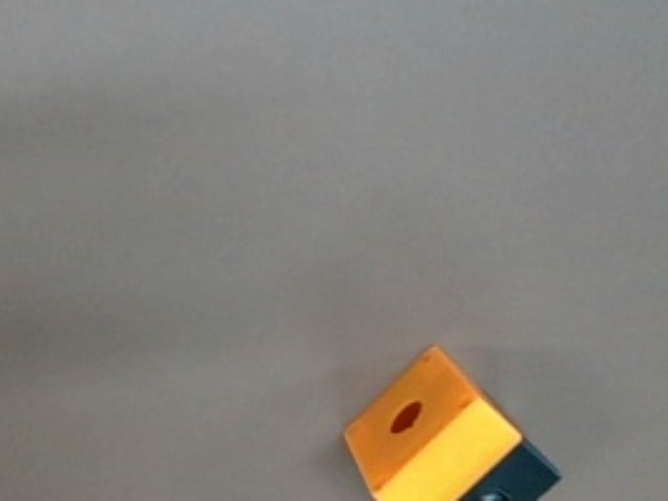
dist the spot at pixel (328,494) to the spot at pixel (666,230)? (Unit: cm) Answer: 23.3 cm
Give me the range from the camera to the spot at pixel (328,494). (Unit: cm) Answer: 55.4 cm
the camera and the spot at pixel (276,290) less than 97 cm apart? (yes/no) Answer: yes
